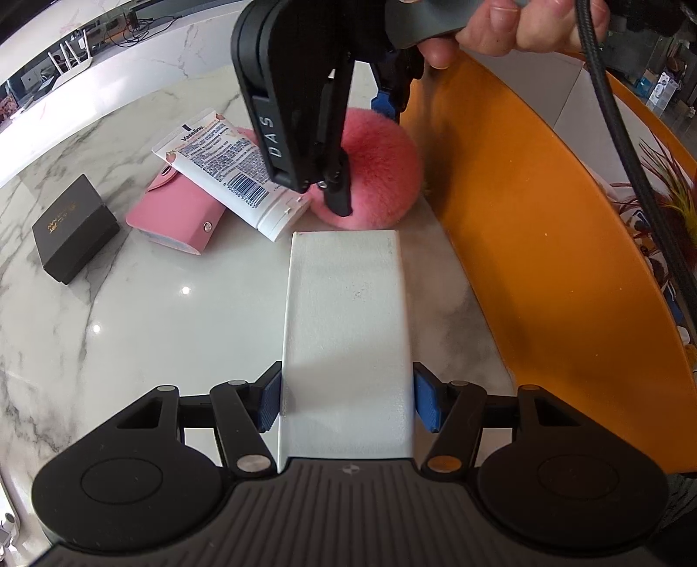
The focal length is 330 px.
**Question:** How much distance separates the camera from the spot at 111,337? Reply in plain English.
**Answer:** 0.166 m from the camera.

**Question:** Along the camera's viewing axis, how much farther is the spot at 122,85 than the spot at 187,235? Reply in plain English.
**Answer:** My estimate is 0.612 m.

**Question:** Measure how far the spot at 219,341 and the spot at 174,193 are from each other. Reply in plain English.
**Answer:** Roughly 0.103 m in a straight line.

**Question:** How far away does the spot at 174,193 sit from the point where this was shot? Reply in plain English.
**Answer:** About 0.186 m.

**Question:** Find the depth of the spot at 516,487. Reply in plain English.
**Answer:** Its depth is about 0.052 m.

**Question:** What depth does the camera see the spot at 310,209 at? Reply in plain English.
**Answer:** 0.212 m.

